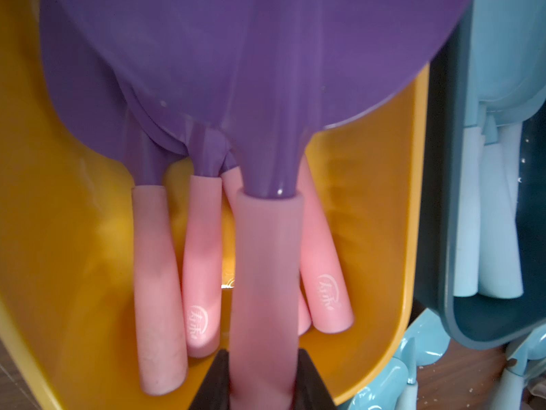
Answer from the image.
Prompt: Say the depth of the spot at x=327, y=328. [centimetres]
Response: 13.2 centimetres.

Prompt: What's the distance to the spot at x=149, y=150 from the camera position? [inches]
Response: 4.4 inches.

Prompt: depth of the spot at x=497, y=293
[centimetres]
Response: 18.4 centimetres.

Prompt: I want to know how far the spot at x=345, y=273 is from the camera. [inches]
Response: 6.0 inches.

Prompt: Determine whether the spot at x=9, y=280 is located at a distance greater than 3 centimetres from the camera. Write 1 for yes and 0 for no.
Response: 1

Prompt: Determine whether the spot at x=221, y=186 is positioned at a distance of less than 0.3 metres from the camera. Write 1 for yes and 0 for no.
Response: 1

